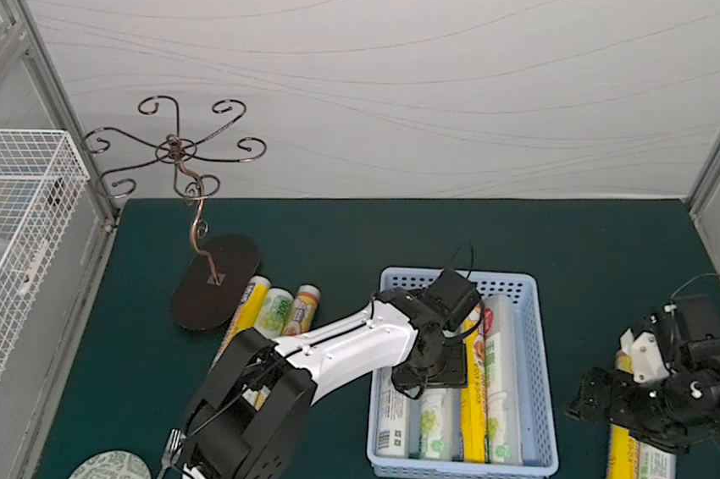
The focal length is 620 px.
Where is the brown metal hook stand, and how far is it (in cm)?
(207, 297), 107.6 cm
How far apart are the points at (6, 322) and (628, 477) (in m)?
0.794
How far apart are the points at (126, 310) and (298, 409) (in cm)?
66.5
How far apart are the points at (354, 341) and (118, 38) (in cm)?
69.1
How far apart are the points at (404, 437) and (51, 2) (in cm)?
83.9
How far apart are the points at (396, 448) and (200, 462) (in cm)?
35.7
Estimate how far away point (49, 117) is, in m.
1.056
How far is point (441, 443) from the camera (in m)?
0.869
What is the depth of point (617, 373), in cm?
71.8
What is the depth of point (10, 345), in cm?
64.9
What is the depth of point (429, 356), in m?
0.748
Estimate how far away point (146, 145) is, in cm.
87.4
